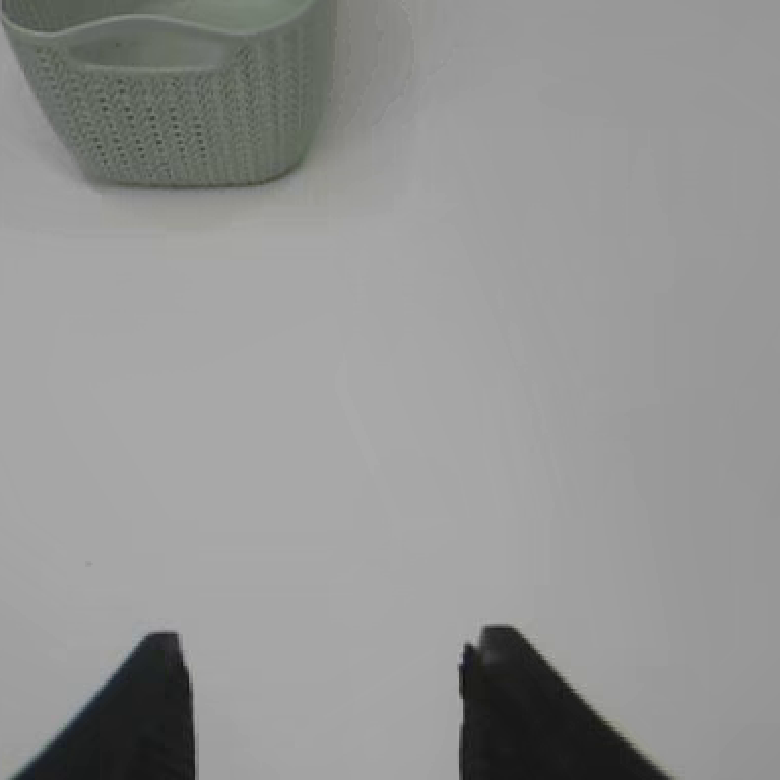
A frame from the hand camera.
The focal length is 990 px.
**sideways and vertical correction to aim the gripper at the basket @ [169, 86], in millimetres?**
Left: 61 mm, then up: 36 mm

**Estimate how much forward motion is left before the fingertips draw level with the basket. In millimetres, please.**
380 mm

